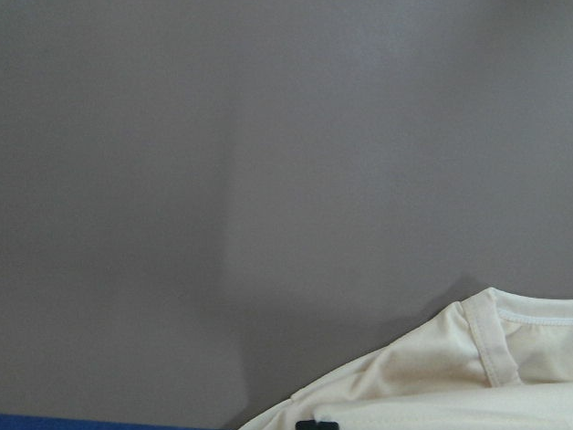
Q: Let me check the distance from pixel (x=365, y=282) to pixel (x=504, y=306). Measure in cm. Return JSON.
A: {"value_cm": 8.7}
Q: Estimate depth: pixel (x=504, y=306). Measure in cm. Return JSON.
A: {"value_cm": 24.7}
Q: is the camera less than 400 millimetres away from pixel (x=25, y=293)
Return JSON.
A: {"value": true}
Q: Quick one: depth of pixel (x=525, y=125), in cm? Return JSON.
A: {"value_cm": 27.1}
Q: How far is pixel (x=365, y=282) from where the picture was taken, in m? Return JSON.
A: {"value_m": 0.232}
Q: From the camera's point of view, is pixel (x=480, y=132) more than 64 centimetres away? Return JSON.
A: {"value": false}
